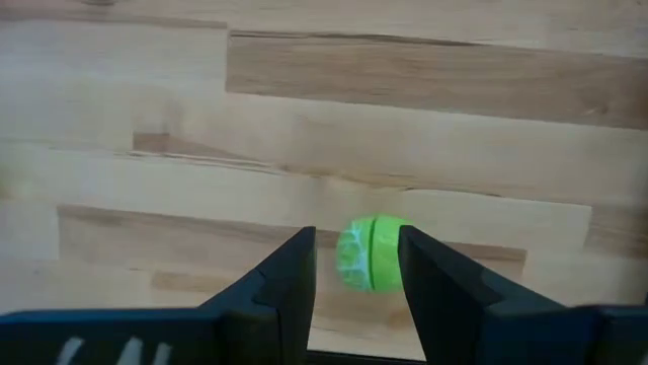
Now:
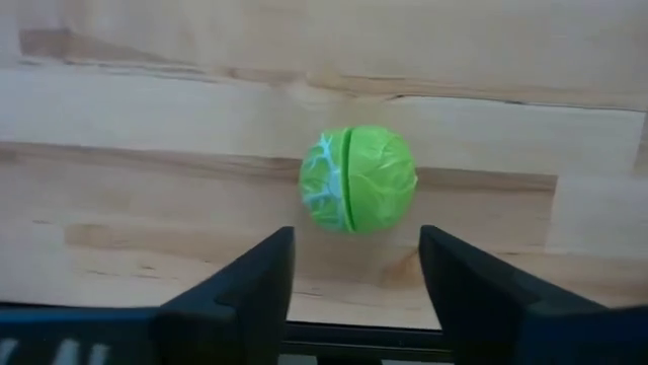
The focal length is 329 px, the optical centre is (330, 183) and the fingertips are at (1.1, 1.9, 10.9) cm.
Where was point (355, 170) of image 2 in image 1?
[377, 253]
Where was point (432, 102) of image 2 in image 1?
[434, 194]
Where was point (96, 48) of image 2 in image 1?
[187, 146]
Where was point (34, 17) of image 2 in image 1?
[145, 123]
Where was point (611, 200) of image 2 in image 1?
[568, 270]
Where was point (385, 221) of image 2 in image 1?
[395, 286]
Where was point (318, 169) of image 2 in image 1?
[351, 250]
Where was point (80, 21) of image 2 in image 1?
[177, 128]
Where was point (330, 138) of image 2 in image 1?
[360, 228]
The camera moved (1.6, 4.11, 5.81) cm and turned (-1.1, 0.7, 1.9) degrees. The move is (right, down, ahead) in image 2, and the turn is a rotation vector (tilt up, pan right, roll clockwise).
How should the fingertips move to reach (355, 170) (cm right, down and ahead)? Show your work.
In image 1: (377, 253)
Lens distortion: small
Without the rotation = (377, 253) rotated by (1.1, -0.7, -1.9) degrees = (375, 245)
Disparity in y = 245 − 170 = 75 px
Pixels from centre = 245 − 183 = 62 px
Depth = (focal length × move down − pixels from centre × move ahead) / disparity = (329 × 4.11 − 62 × 5.81) / 75 = (1352.19 − 360.22) / 75 = 991.97 / 75 = 13.2 cm
Right of the camera = (x − centre x) × depth / focal length = (355 − 330) × 13.2 / 329 = 1.0 cm
Down from the camera = (y − centre y) × depth / focal length = (170 − 183) × 13.2 / 329 = -0.5 cm
Offset = (right, down, depth) − fingertips = (1.0, -0.5, 13.2) − (1.1, 1.9, 10.9) = (-0.1, -2.4, 2.3) cm
Would closing now pinch that exact spot? no
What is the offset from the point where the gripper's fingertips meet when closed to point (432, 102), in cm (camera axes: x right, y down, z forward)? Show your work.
In image 1: (434, 194)
Lens distortion: small
Without the rotation = (434, 194) rotated by (1.1, -0.7, -1.9) degrees = (430, 184)
Disparity in y = 184 − 102 = 82 px
Pixels from centre = 184 − 183 = 1 px
Depth = (focal length × move down − pixels from centre × move ahead) / disparity = (329 × 4.11 − 1 × 5.81) / 82 = (1352.19 − 5.81) / 82 = 1346.38 / 82 = 16.4 cm
Right of the camera = (x − centre x) × depth / focal length = (432 − 330) × 16.4 / 329 = 5.1 cm
Down from the camera = (y − centre y) × depth / focal length = (102 − 183) × 16.4 / 329 = -4.0 cm
Offset = (right, down, depth) − fingertips = (5.1, -4.0, 16.4) − (1.1, 1.9, 10.9) = (4.0, -5.9, 5.5) cm
Would closing now pinch that exact spot? no
